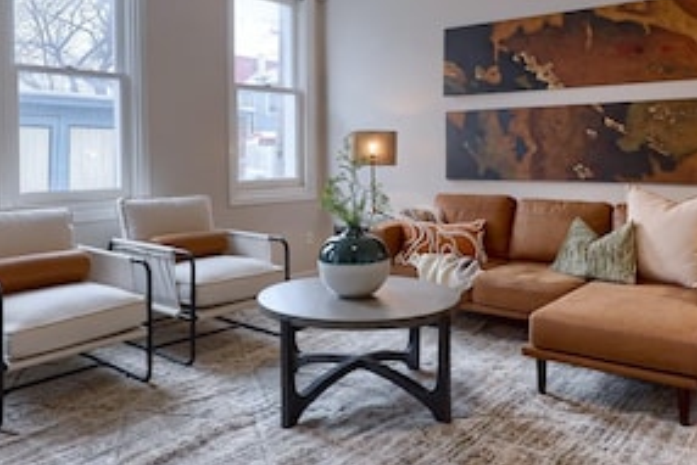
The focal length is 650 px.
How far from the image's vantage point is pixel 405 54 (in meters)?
5.12

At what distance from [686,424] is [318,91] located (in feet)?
12.6

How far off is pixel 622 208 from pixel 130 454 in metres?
3.15

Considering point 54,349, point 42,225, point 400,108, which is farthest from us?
point 400,108

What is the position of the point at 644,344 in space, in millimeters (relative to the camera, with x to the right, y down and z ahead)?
(1253, 457, 2849)

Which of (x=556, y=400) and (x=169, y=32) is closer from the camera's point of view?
(x=556, y=400)

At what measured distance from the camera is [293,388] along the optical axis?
2.86m

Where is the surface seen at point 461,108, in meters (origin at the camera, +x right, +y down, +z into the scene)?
(0.86, -0.97, 4.87)

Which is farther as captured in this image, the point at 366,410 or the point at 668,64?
the point at 668,64

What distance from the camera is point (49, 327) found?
284 centimetres

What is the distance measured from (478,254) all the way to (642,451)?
1.82 m

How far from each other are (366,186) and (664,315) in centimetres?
280

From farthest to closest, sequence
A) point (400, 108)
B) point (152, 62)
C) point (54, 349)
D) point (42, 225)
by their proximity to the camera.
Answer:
point (400, 108) > point (152, 62) > point (42, 225) > point (54, 349)

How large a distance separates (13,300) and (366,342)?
1890 millimetres

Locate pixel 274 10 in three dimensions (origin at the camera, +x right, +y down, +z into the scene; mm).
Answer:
(-636, -1901, 5305)

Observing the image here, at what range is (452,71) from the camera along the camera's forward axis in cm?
486

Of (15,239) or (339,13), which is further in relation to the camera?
(339,13)

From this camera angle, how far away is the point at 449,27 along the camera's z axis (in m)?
4.85

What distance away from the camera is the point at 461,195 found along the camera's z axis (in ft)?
15.5

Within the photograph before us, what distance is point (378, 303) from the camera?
115 inches

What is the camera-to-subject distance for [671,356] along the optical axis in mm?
2796

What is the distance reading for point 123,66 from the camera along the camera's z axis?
4177 millimetres

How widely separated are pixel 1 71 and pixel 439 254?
9.40ft
